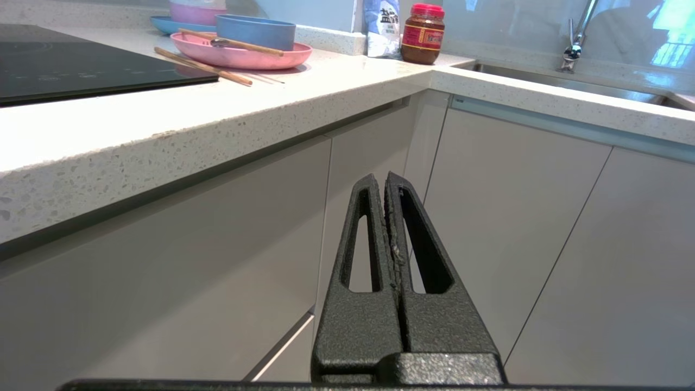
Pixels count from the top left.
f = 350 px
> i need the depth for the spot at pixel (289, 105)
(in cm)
roughly 36.4 centimeters
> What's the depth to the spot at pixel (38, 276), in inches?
roughly 9.2 inches
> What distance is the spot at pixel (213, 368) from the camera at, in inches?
roughly 17.2 inches
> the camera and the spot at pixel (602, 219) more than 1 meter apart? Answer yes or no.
no
